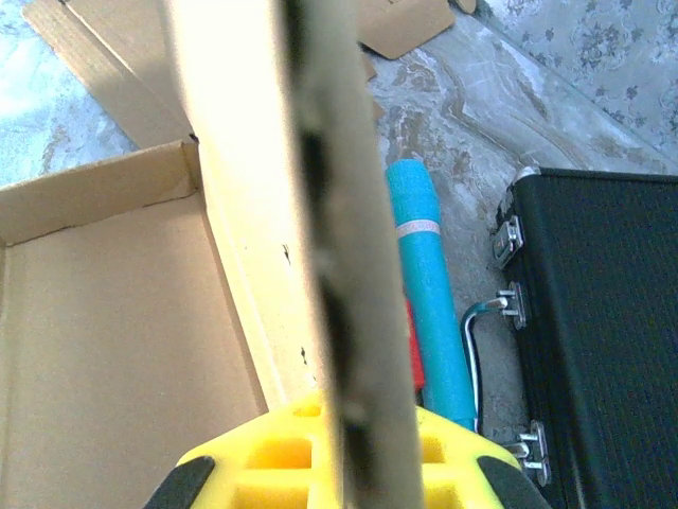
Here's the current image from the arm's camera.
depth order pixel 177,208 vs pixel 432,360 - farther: pixel 177,208
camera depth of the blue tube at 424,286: 0.291 m
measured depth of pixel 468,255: 0.342 m
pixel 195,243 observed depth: 0.329 m
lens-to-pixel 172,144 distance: 0.323 m
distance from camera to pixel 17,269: 0.311 m
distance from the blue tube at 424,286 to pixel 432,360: 0.051 m
